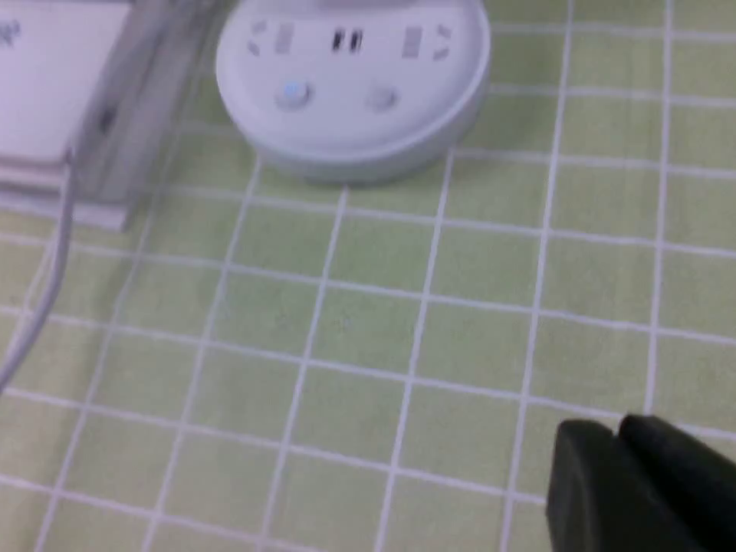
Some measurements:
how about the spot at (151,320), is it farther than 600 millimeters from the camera No.
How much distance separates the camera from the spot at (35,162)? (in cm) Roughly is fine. Approximately 34 centimeters.
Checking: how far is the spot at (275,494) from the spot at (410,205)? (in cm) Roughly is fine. I get 15 centimeters.
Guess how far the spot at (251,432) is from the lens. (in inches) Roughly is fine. Somewhere near 12 inches.
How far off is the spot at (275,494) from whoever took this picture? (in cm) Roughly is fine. Roughly 30 centimeters from the viewpoint.
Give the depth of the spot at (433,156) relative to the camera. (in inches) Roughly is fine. Depth: 13 inches.
